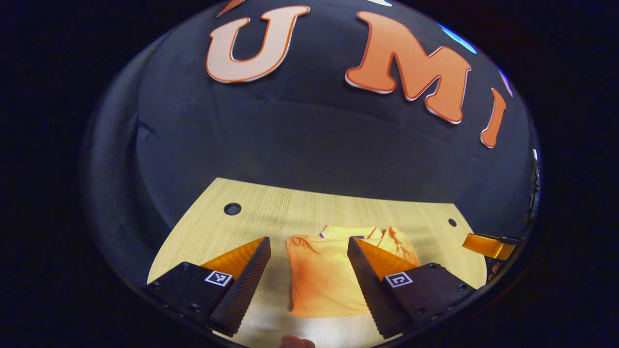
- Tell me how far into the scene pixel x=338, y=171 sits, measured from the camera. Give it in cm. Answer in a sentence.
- The depth at pixel x=338, y=171 is 48.0 cm.
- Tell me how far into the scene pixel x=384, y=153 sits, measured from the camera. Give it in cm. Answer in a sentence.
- The depth at pixel x=384, y=153 is 40.9 cm.
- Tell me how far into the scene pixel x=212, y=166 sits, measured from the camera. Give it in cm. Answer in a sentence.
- The depth at pixel x=212, y=166 is 52.7 cm.
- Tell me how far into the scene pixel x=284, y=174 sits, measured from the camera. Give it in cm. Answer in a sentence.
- The depth at pixel x=284, y=174 is 51.2 cm.
